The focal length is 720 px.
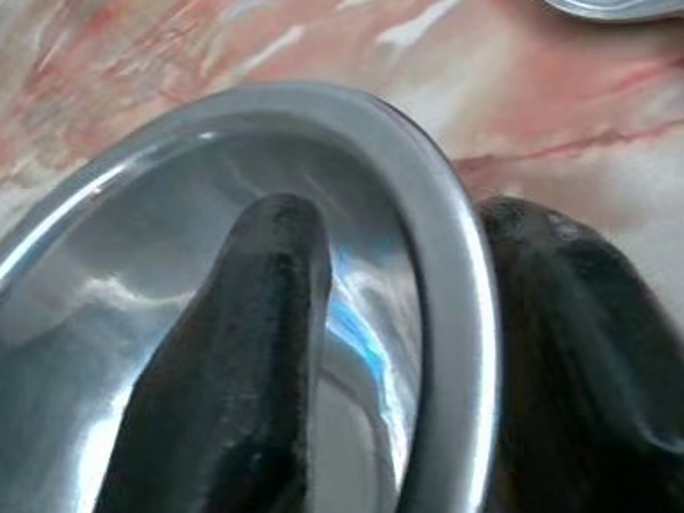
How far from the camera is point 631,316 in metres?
0.080

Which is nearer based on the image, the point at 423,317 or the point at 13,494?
the point at 423,317

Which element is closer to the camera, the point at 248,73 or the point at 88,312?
the point at 88,312

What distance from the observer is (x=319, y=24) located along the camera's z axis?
21.6 centimetres

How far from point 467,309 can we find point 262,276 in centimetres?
2.2

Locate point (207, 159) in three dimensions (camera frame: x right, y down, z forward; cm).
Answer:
(-2.6, -1.9, 13.8)

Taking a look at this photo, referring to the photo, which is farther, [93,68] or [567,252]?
[93,68]

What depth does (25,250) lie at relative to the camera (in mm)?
148

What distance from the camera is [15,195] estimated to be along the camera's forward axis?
0.927ft

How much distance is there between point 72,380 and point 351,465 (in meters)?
0.067

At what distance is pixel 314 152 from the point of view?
0.391 feet

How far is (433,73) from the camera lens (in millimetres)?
172

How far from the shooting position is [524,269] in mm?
89

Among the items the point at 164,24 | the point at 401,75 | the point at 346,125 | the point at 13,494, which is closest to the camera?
the point at 346,125

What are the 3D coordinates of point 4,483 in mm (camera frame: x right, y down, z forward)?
(-69, 46, 141)

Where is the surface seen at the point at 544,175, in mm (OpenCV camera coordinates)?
(37, -15, 134)

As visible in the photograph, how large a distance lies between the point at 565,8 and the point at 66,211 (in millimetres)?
109

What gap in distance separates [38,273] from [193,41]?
0.474 feet

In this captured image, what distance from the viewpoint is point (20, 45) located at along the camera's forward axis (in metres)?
0.411

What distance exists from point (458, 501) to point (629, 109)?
9.3 centimetres

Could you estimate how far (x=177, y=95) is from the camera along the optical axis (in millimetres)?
246

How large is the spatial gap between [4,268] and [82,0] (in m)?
0.288

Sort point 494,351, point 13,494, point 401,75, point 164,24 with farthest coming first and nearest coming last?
point 164,24 > point 401,75 > point 13,494 > point 494,351
